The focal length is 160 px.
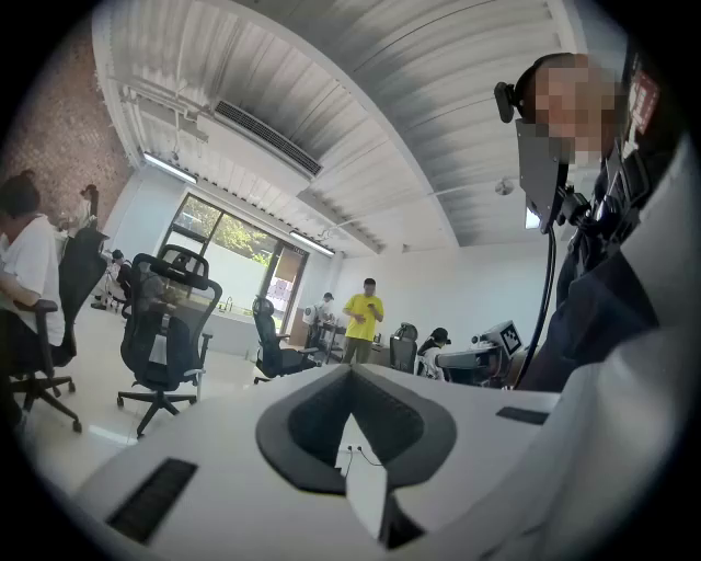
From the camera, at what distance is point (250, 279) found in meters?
5.127

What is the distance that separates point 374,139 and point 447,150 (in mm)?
1082

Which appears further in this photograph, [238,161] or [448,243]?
[448,243]

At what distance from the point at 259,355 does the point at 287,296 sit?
14.046 feet

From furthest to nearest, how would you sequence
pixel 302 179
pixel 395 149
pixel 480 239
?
pixel 480 239, pixel 302 179, pixel 395 149

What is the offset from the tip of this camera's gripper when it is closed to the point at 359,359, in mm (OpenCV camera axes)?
(125, 1695, 3208)

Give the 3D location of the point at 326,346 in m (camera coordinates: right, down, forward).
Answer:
(-0.836, 2.171, 4.962)

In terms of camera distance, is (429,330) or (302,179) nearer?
(302,179)

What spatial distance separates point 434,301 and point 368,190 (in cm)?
307.4

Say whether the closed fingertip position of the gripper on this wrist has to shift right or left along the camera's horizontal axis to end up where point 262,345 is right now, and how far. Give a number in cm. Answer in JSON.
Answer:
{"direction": "left", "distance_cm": 117.9}

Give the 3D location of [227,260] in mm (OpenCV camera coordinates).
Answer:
(-4064, -570, 4584)

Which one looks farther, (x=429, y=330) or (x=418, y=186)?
(x=429, y=330)

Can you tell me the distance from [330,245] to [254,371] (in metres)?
4.901

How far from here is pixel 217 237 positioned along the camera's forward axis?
432.9 cm

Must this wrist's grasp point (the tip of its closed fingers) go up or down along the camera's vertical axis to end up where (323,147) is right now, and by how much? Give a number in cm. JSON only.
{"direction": "up", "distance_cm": 222.9}

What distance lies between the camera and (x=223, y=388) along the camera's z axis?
1.727 metres

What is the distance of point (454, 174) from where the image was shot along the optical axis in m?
2.199

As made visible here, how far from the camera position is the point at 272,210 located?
187.17 inches

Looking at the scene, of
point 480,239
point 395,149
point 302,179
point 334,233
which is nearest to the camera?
point 395,149

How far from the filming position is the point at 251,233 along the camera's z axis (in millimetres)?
5133

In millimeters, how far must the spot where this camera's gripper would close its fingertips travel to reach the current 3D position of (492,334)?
414

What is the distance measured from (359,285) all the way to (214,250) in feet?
16.268

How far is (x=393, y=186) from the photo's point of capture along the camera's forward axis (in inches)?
113.49

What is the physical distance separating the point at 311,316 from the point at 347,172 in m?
3.801

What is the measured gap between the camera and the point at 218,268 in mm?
4382

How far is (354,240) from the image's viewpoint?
212.69 inches

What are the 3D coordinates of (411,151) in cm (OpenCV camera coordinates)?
(79.4, -174.0, 189.7)
